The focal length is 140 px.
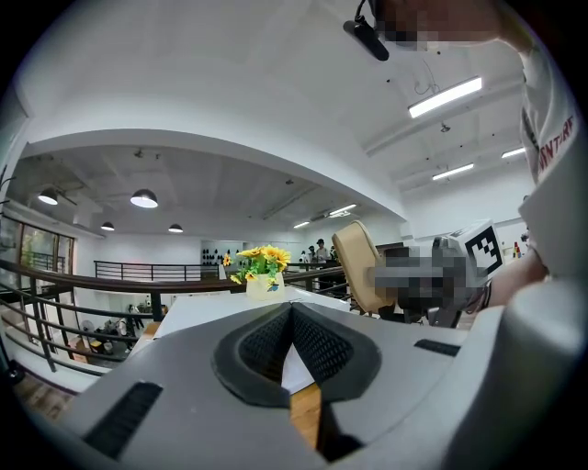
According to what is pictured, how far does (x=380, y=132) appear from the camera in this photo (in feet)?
7.534

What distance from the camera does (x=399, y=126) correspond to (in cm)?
202.4

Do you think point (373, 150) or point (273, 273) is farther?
point (373, 150)

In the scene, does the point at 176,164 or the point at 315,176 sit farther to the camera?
the point at 176,164

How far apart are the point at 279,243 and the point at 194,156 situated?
16.006 feet

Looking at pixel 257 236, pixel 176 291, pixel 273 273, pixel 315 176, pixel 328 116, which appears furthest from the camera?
pixel 257 236

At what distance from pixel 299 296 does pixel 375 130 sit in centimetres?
352.1

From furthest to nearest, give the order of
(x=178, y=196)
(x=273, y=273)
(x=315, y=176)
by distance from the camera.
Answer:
(x=178, y=196)
(x=315, y=176)
(x=273, y=273)

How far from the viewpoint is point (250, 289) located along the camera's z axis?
39.6 cm

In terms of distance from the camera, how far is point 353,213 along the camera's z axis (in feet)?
18.190

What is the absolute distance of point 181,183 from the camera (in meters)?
3.322

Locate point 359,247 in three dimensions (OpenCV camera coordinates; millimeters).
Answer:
(109, 19, 212)

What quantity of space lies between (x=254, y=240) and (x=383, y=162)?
5568 millimetres

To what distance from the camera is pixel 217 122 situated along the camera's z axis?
93.5 centimetres

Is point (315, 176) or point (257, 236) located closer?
point (315, 176)

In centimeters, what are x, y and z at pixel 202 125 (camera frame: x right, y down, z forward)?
(-75.8, -93.4, 85.7)

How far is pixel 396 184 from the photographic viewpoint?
3.811m

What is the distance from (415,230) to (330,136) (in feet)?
14.094

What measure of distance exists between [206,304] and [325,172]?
1.777m

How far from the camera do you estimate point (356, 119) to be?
81.75 inches

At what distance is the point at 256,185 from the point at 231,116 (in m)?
3.186

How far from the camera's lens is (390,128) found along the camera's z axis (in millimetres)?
2134

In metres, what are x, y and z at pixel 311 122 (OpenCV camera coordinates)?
(0.289, -1.703, 1.727)
